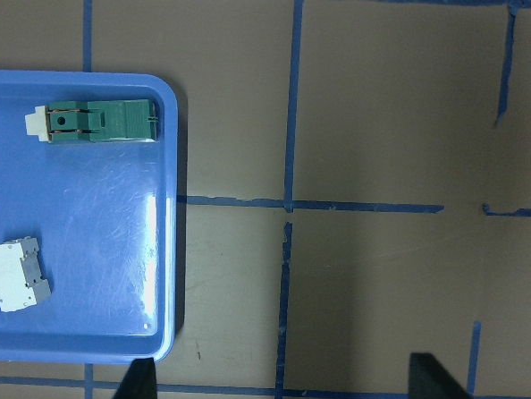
Q1. Q: lateral offset of the white breaker at column 9, row 277 from the end effector's fingertips.
A1. left: 11 inches

Q2. how far do the fingers have to go forward to get to the white breaker at column 9, row 277
A2. 12 inches

